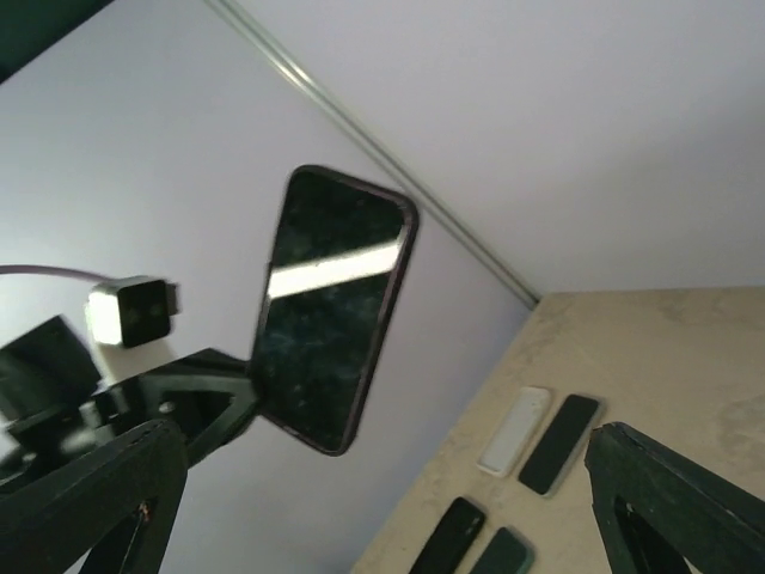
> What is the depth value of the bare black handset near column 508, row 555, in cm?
56.0 cm
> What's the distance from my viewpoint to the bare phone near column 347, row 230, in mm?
236 mm
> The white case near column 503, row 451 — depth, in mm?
702 mm
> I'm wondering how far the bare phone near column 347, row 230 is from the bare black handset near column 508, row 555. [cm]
50.9 cm
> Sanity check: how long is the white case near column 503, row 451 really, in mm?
151 mm
